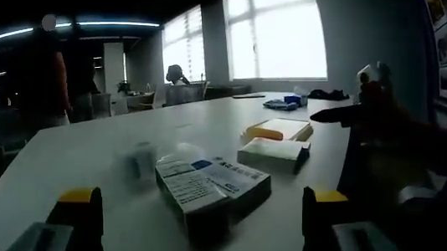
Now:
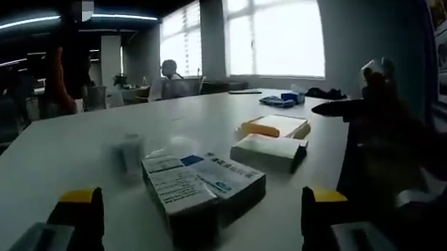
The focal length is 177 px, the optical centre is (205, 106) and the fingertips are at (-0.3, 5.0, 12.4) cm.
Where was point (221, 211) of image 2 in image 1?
[230, 210]
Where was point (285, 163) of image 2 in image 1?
[289, 165]
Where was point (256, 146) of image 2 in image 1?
[261, 150]
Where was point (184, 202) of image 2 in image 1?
[198, 202]
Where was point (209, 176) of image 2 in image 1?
[218, 178]
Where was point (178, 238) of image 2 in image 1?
[192, 235]
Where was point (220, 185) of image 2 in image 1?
[229, 186]
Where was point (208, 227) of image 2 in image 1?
[220, 224]
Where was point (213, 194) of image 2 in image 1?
[224, 194]
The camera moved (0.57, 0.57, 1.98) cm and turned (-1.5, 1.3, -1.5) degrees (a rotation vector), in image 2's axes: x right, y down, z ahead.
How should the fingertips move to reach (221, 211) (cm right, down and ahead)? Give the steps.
Match in image 1: (230, 210)
Lens distortion: too large to triangulate
Depth ≈ 18.1 cm
Right of the camera ≈ 1.8 cm
Down from the camera ≈ 12.2 cm
From the fingertips = (right, down, depth) − fingertips = (1.8, 12.2, 18.1) − (-0.3, 5.0, 12.4) = (2.1, 7.2, 5.7) cm
Between the fingers? no
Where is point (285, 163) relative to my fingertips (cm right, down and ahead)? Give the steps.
Match in image 1: (289, 165)
Lens distortion: too large to triangulate
Depth ≈ 26.7 cm
Right of the camera ≈ 13.5 cm
Down from the camera ≈ 9.6 cm
From the fingertips = (right, down, depth) − fingertips = (13.5, 9.6, 26.7) − (-0.3, 5.0, 12.4) = (13.8, 4.6, 14.3) cm
Between the fingers? no
